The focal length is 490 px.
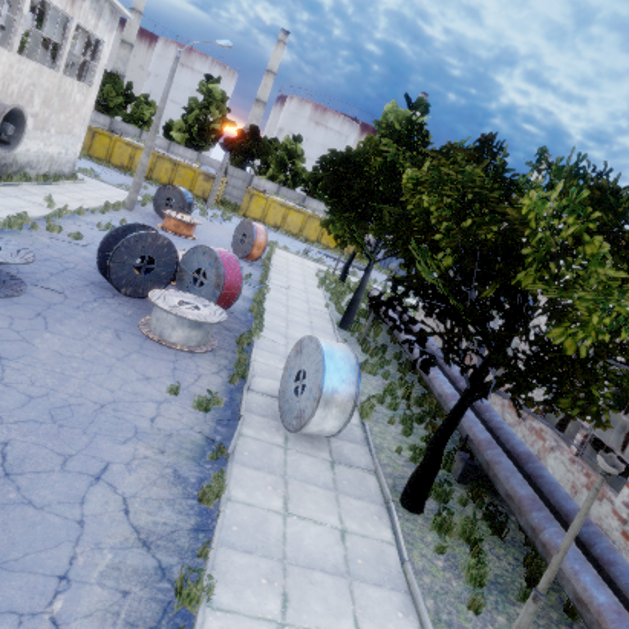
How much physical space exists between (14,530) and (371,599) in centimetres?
468

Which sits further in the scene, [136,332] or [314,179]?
[314,179]

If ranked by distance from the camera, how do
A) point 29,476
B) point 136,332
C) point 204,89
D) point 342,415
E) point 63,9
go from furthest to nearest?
point 204,89 > point 63,9 > point 136,332 > point 342,415 > point 29,476

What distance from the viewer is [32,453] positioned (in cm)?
745

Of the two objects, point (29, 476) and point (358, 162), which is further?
point (358, 162)

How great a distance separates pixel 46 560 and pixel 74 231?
1578 cm

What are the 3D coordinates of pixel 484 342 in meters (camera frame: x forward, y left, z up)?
(6.06, -2.14, -0.33)

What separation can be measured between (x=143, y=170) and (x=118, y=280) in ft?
48.5

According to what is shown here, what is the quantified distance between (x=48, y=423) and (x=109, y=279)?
667 centimetres

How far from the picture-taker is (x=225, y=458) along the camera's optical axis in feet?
29.4

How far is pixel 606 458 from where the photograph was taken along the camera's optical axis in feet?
19.8

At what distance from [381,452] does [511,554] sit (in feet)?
10.8

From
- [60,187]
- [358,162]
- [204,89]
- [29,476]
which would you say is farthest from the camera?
[204,89]

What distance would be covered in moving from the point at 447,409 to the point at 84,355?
8753 mm

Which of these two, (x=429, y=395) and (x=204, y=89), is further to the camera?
(x=204, y=89)

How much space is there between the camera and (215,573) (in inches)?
260

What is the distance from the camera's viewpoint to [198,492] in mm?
7943

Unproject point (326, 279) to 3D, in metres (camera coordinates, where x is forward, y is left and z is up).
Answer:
(28.66, -0.77, 2.17)

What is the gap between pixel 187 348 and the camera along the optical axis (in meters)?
12.8

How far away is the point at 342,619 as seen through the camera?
6.64 m

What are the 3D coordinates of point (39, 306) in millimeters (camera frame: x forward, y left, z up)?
(12009, 6472, 237)

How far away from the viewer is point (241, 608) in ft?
20.5

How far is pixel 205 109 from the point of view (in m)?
50.2
